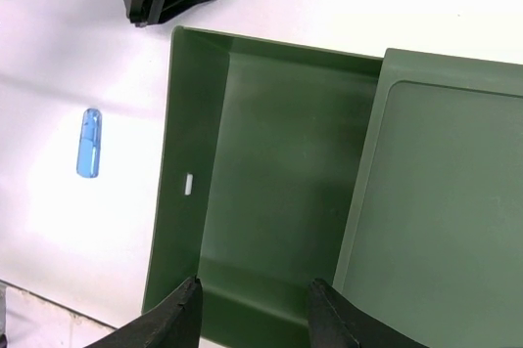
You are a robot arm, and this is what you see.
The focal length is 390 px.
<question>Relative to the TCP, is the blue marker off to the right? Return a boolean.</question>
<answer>false</answer>
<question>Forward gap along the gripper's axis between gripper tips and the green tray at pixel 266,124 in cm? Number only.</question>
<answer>15.1</answer>
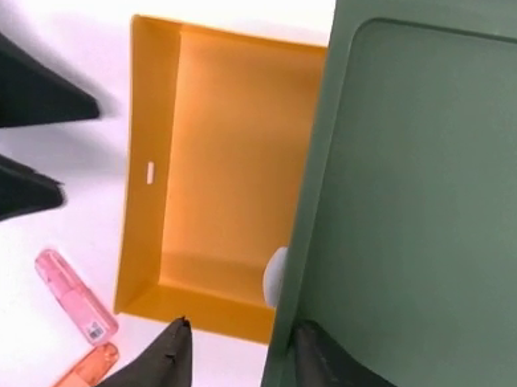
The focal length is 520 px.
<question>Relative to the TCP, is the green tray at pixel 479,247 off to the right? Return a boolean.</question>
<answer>true</answer>
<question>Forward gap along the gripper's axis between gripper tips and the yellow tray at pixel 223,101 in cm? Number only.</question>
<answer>22.5</answer>
